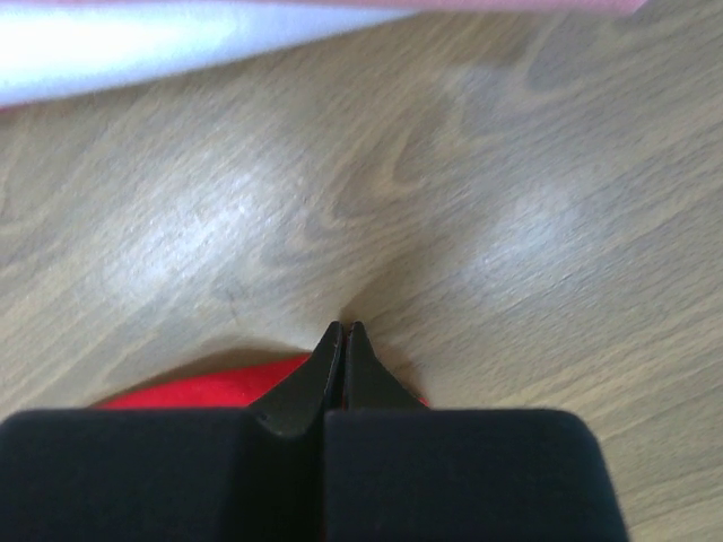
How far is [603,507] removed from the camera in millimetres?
30

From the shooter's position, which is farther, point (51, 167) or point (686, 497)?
point (686, 497)

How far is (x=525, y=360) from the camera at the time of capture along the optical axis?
15.3 centimetres

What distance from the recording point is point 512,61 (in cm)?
12.1

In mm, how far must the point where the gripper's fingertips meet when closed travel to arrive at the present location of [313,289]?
18

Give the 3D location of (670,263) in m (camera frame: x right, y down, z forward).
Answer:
(0.097, -0.003, 0.138)

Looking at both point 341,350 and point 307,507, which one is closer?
point 307,507

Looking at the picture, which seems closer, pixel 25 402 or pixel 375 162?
pixel 375 162

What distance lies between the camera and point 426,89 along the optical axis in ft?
0.409

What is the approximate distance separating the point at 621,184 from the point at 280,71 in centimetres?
10.5

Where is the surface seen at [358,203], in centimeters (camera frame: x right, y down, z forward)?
(-0.2, -2.1, 13.7)

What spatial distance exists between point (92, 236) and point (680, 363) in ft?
0.666

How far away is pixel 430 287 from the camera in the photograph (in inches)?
5.73

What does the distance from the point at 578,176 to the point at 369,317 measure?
0.078 metres

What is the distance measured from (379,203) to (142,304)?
89mm

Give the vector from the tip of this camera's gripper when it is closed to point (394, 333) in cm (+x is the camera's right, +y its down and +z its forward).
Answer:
(1.6, 0.1, 0.3)

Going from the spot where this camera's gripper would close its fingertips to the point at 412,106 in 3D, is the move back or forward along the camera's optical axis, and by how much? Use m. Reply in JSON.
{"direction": "back", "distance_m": 0.023}

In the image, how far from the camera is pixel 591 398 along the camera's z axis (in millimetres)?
157

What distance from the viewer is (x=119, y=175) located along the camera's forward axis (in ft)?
0.451

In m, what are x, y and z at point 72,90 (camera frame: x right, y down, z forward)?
(-0.066, -0.041, 0.099)

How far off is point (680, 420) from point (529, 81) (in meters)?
0.132

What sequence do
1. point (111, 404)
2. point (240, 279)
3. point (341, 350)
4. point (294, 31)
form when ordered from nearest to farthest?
point (294, 31)
point (341, 350)
point (240, 279)
point (111, 404)

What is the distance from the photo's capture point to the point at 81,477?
3.1 cm

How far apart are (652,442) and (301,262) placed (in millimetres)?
144

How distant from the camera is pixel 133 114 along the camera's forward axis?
13.1 centimetres

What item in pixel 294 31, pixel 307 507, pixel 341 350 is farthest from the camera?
pixel 341 350

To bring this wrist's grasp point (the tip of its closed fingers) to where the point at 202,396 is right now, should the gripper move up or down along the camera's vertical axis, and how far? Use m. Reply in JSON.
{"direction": "down", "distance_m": 0.024}
